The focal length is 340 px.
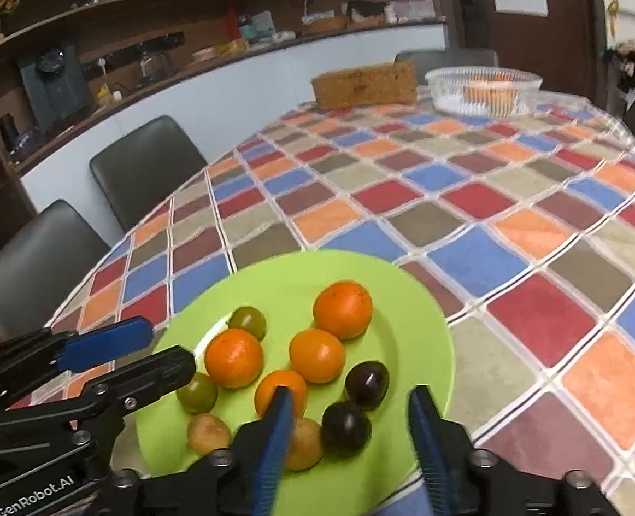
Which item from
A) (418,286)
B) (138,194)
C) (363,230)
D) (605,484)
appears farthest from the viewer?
(138,194)

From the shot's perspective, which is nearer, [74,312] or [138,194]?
[74,312]

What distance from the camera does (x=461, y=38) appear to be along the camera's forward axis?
1.59m

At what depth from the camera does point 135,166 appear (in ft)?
3.08

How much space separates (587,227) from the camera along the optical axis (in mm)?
256

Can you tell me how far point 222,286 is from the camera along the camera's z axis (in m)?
0.28

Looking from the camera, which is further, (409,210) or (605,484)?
(409,210)

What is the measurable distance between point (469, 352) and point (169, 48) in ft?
6.49

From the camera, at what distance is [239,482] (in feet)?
0.23

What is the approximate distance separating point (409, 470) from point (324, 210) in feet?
0.98

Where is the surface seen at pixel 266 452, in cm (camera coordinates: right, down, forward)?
(-1.5, 5.3, 8.1)

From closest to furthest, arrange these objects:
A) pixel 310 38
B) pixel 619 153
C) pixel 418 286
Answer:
pixel 418 286
pixel 619 153
pixel 310 38

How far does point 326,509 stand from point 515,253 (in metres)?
0.24

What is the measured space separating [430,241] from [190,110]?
1.25m

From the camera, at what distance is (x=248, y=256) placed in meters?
0.35

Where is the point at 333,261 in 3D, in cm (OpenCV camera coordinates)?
(1.3, 0.2, 27.3)

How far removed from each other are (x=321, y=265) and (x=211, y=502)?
224mm

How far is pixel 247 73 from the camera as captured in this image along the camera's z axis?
146.9 cm

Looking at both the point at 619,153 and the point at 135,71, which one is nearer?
the point at 619,153

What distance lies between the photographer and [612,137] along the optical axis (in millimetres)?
429

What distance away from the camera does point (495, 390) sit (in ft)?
0.55

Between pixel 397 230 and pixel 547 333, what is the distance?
0.17 meters

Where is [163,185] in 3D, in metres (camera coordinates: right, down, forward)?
(-0.500, -0.246, 1.002)
